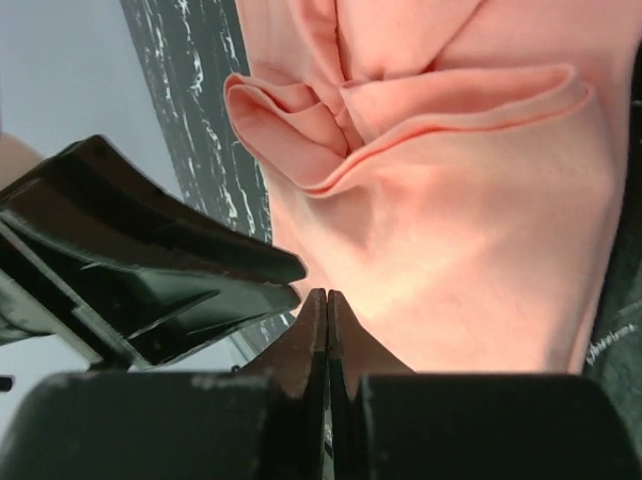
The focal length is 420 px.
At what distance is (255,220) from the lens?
42.5cm

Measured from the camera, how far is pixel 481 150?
0.429 feet

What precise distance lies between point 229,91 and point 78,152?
9.1 cm

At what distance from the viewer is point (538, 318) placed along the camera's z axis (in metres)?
0.146

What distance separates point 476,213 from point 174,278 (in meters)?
0.129

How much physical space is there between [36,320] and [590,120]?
8.99 inches

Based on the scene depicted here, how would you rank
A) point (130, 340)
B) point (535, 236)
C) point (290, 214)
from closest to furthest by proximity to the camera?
point (535, 236), point (130, 340), point (290, 214)

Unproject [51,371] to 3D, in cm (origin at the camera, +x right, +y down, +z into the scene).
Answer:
(-46.8, 23.0, 73.2)

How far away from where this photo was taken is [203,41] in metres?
0.352

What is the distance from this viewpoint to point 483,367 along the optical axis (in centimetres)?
17.5

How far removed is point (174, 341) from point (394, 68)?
0.524 ft

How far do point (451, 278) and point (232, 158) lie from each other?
11.32 inches

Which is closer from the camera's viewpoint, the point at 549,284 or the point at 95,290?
the point at 549,284

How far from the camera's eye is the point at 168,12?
39.7cm

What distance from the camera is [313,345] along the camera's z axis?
0.091m

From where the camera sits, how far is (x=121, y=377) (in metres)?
0.035

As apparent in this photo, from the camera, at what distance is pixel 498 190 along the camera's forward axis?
13.8cm

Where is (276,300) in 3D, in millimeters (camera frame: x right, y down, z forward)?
(-20, 27, 190)

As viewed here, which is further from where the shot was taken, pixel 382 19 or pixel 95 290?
pixel 95 290

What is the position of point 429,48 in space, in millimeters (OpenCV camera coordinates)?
(37, -65, 140)

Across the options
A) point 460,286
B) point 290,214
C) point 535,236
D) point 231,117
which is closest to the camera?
point 535,236

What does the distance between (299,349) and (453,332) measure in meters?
0.116
